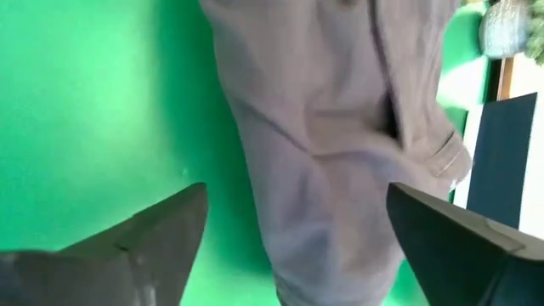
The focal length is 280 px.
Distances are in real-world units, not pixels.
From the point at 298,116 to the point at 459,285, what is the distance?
0.084 metres

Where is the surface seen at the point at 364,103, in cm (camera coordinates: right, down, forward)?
(5.2, -2.8, 15.3)

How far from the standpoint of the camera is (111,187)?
121mm

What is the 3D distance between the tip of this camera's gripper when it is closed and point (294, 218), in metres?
0.027

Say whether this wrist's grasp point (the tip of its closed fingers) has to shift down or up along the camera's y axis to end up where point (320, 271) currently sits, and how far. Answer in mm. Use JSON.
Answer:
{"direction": "down", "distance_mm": 40}

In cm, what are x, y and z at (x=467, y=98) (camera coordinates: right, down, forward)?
(33.3, -9.2, 46.0)

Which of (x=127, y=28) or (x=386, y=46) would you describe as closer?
(x=127, y=28)

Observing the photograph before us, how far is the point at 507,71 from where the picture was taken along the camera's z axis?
0.527 m

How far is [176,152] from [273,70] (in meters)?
0.065

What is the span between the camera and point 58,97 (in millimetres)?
107

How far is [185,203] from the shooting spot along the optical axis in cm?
8.5

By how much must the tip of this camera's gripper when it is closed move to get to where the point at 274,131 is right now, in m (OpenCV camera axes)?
(-0.009, -0.028, 0.014)

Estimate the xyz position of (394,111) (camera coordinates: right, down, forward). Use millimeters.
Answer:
(72, -24, 158)

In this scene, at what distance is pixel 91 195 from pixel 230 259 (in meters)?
0.085

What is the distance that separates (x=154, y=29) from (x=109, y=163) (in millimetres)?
65

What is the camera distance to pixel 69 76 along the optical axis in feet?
0.355

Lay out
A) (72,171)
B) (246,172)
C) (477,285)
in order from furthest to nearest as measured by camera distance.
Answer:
(246,172) > (72,171) > (477,285)

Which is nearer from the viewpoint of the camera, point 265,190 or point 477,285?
point 477,285

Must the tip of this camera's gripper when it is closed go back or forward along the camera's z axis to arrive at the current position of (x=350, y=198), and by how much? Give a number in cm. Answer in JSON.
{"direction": "forward", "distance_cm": 3.3}

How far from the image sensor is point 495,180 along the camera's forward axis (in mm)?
378

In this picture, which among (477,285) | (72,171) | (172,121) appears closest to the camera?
(477,285)

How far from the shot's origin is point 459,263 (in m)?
0.073

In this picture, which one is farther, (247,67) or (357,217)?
(357,217)

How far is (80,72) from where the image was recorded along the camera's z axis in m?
0.111

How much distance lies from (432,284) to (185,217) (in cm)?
7.8

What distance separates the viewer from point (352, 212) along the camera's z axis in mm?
142

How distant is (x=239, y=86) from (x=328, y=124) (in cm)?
5.3
